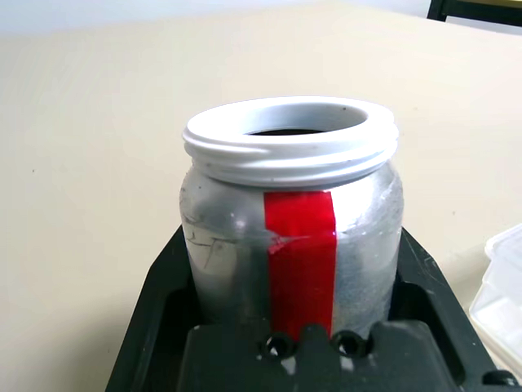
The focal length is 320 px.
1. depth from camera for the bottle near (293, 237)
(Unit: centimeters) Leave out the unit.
6.4
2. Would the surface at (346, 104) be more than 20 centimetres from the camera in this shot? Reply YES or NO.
NO
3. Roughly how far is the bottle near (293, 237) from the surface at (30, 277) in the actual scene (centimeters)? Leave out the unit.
18.4
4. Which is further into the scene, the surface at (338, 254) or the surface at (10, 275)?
surface at (10, 275)
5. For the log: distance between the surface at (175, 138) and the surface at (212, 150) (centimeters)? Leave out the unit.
25.6
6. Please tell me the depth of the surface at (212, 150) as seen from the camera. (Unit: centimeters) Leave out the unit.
6.6
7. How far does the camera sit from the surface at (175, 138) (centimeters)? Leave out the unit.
30.7
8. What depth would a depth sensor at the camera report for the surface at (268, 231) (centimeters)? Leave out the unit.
6.5
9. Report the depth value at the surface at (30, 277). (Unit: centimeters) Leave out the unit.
18.0
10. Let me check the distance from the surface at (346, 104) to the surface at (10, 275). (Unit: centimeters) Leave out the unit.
20.5
